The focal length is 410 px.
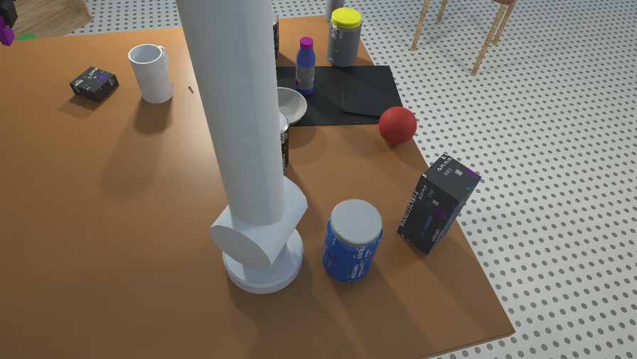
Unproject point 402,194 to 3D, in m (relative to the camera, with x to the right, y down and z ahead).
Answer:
(0.174, 0.032, 0.840)

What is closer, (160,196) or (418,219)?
(418,219)

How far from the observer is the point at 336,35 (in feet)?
3.29

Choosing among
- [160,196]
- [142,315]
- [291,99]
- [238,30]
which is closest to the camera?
[238,30]

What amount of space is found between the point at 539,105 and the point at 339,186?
6.000ft

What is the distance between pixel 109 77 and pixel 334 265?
697 millimetres

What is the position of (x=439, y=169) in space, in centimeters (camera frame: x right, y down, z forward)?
(19.4, -1.7, 65.2)

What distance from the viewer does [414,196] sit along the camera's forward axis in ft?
2.24

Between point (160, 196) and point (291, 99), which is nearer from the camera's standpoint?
point (160, 196)

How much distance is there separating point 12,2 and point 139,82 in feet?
1.20

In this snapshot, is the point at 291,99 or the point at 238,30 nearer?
the point at 238,30

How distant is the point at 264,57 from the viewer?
37.5cm

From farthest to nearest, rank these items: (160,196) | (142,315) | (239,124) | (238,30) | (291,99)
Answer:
(291,99)
(160,196)
(142,315)
(239,124)
(238,30)

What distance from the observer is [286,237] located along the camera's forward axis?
609 millimetres

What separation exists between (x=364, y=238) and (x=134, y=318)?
39.2 cm

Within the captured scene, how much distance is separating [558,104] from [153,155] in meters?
2.17

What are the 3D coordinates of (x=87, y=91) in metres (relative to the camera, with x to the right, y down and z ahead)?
(-0.526, -0.200, 0.925)

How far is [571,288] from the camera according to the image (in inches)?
61.41

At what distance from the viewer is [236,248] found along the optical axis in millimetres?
606

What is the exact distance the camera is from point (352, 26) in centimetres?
98.4

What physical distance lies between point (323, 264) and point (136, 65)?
0.58 meters

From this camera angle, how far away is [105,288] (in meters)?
0.68

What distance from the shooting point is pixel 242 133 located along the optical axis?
1.405ft
